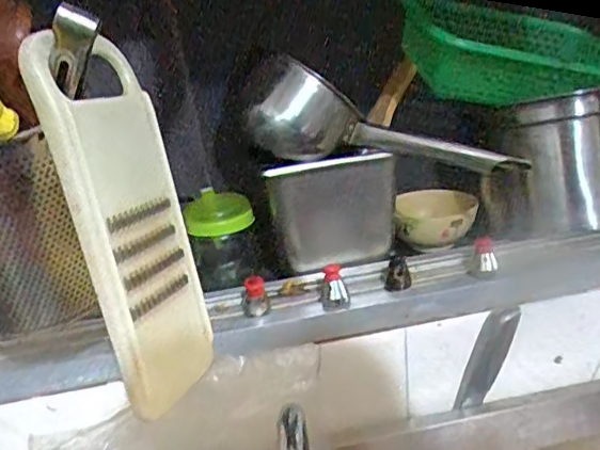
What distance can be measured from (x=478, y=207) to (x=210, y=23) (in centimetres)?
34.4

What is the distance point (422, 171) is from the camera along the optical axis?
0.645 m

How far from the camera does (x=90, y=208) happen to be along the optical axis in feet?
1.196

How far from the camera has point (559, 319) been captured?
0.614 m

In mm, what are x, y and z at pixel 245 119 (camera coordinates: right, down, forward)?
(-55, -104, 593)

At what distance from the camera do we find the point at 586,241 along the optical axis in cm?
62.2

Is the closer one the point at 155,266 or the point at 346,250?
the point at 155,266

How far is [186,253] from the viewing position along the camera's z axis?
1.485 ft

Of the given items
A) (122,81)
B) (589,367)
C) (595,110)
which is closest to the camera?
(122,81)

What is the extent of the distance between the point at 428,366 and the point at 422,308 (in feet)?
0.222

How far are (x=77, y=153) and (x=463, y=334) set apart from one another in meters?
0.421

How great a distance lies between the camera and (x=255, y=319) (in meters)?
0.577

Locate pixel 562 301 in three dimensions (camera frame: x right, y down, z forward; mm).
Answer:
(265, 77, 605)

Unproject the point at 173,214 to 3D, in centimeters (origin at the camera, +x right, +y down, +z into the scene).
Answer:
(-9.4, -0.8, 44.5)

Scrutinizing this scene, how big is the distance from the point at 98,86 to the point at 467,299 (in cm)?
39.8

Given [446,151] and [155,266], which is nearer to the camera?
[155,266]

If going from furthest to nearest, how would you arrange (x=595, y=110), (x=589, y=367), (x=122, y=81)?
(x=589, y=367) > (x=595, y=110) > (x=122, y=81)

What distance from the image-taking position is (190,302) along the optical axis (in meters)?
0.457

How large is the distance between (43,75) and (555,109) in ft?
1.538

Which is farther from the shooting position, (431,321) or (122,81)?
(431,321)

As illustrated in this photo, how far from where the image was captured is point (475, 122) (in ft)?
2.195

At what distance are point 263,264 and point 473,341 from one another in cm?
24.0

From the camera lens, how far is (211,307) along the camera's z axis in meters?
0.589
